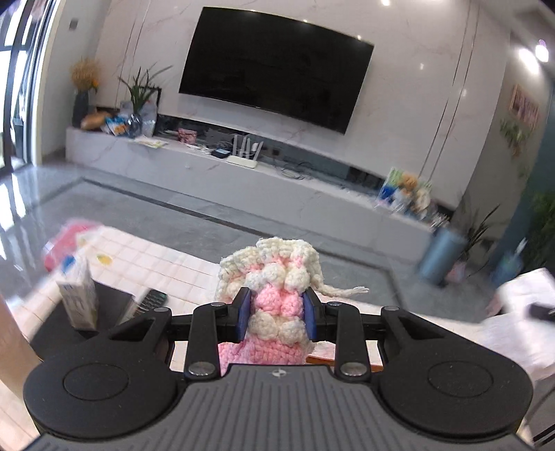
From the camera's viewpoint, the closer of pixel x=424, y=125 and pixel x=400, y=300 is pixel x=400, y=300.
